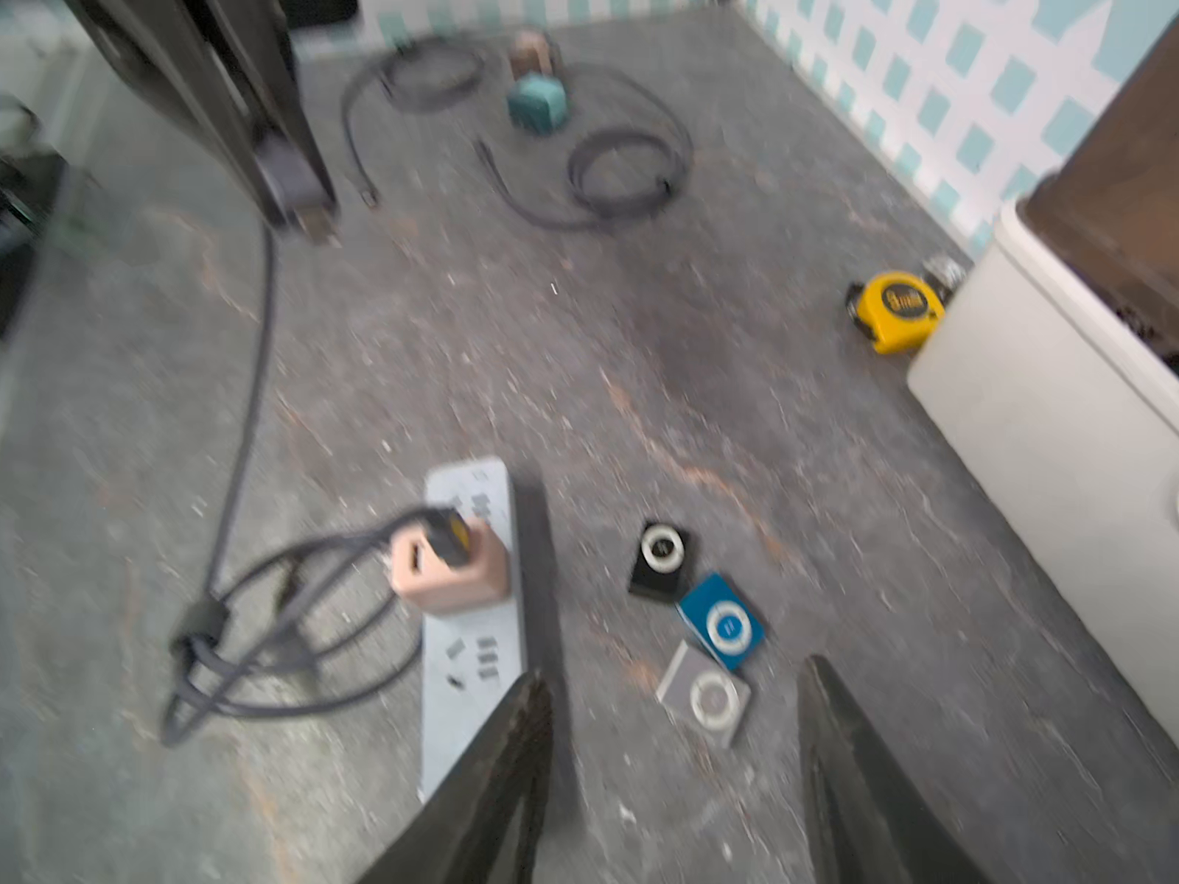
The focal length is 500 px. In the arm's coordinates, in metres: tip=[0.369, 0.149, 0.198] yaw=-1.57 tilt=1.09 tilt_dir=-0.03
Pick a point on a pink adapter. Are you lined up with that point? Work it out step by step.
Pink adapter: at (451, 569)
Spot straight below the gripper: (646, 770)
Offset right in the image ≈ -0.084 m
Offset up in the image ≈ 0.061 m
Image right, in the arm's axes = (cos(yaw), sin(yaw)) = (cos(-1.57), sin(-1.57)) = (0.001, -1.000)
Image up, in the arm's axes = (-sin(yaw), cos(yaw)) = (1.000, 0.001)
Move = offset right × image right + offset up × image up = -0.084 × (0.001, -1.000) + 0.061 × (1.000, 0.001) = (0.061, 0.084) m
Goal = tip + move = (0.369, 0.149) + (0.061, 0.084) = (0.430, 0.233) m
Length of the move = √(0.061² + 0.084²) = 0.104 m
Lined up (within 0.02 m)? 0.104 ≥ 0.02, so no
